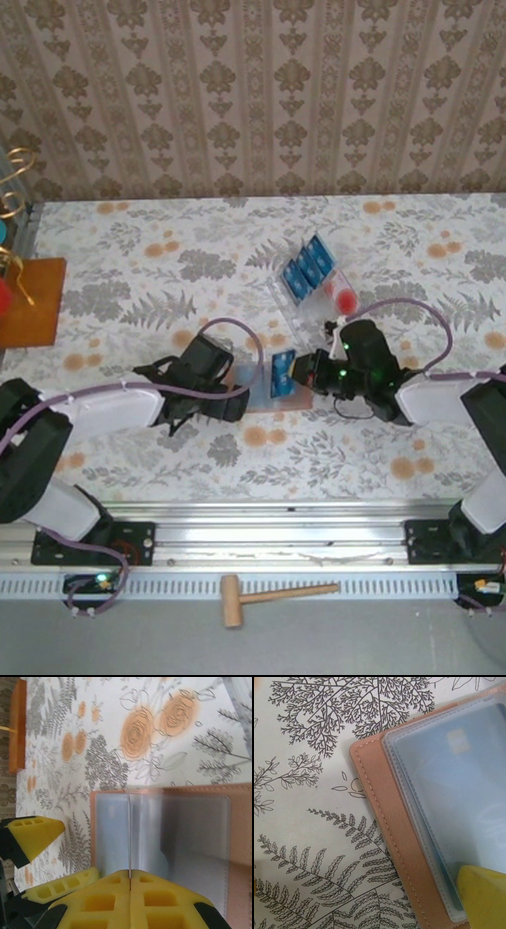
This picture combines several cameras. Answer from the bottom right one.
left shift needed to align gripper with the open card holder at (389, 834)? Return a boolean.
False
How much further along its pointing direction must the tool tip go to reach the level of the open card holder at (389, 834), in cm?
1.6 cm.
